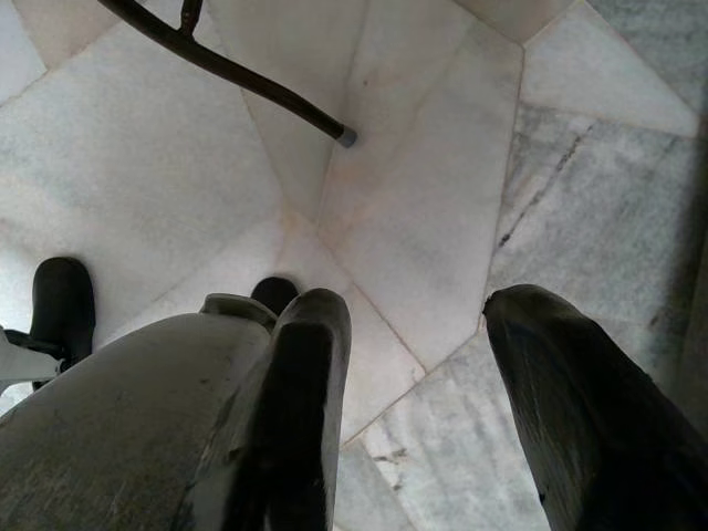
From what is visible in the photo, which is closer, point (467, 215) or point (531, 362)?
point (531, 362)

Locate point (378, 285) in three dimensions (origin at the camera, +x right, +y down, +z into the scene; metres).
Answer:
(0.034, 0.037, 0.622)

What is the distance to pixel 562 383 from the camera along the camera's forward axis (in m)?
0.068

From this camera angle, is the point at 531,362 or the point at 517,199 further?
the point at 517,199

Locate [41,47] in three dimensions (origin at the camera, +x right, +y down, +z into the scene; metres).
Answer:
(-0.406, -0.274, 0.579)

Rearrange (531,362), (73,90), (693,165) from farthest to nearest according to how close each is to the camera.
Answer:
1. (693,165)
2. (73,90)
3. (531,362)

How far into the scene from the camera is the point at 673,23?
0.657m

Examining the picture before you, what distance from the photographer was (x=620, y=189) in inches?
25.72

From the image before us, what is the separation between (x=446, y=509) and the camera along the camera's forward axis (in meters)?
0.638

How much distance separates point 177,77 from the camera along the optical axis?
23.37 inches

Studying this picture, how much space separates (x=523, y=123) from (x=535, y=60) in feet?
0.303

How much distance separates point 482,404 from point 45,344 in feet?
1.893

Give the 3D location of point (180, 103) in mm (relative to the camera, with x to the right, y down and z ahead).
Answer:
(-232, -207, 595)

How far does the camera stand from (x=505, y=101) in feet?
2.081

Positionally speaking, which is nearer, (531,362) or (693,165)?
(531,362)

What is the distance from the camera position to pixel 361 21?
0.614 m

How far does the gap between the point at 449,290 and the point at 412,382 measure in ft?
0.458

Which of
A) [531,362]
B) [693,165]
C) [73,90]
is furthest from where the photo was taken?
[693,165]

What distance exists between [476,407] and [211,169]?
49.6 cm

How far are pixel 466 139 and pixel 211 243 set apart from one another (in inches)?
14.97

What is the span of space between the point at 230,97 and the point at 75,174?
227mm

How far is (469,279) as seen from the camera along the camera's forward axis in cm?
63.3

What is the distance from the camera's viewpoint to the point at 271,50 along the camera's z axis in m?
0.603
